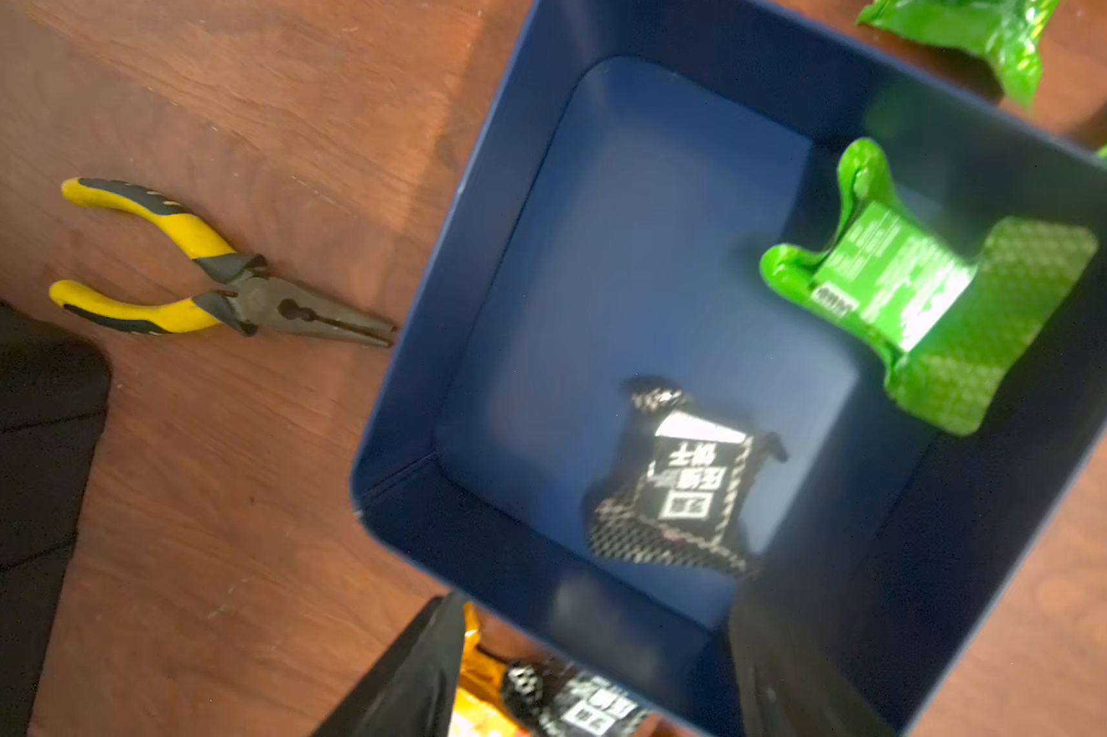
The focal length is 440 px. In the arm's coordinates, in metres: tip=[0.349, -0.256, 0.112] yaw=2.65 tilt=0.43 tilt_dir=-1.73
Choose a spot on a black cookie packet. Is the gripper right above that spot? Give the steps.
Black cookie packet: pixel (690, 463)
Where the gripper would land: (633, 475)
Error right in the picture ~ 0.023 m
Error up in the picture ~ 0.006 m
Picture right, in the arm's axes = (cos(yaw), sin(yaw)) = (cos(2.65), sin(2.65)) = (-0.882, 0.472)
Picture up, in the arm's axes = (-sin(yaw), cos(yaw)) = (-0.472, -0.882)
Move = error right * picture right + error up * picture up = 0.023 * (-0.882, 0.472) + 0.006 * (-0.472, -0.882) = (-0.023, 0.006) m
Goal = tip + move = (0.349, -0.256) + (-0.023, 0.006) = (0.326, -0.250) m
Distance to move = sqrt((-0.023)**2 + 0.006**2) = 0.024 m
Lined up (within 0.02 m)? 0.024 >= 0.02, so no
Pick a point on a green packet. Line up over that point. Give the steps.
Green packet: pixel (949, 318)
Where the gripper would land: (633, 475)
Error right in the picture ~ 0.112 m
Error up in the picture ~ 0.058 m
Picture right, in the arm's axes = (cos(yaw), sin(yaw)) = (cos(2.65), sin(2.65)) = (-0.882, 0.472)
Picture up, in the arm's axes = (-sin(yaw), cos(yaw)) = (-0.472, -0.882)
Move = error right * picture right + error up * picture up = 0.112 * (-0.882, 0.472) + 0.058 * (-0.472, -0.882) = (-0.126, 0.002) m
Goal = tip + move = (0.349, -0.256) + (-0.126, 0.002) = (0.223, -0.254) m
Distance to move = sqrt((-0.126)**2 + 0.002**2) = 0.126 m
Lined up to begin with (within 0.02 m)? 0.126 >= 0.02, so no
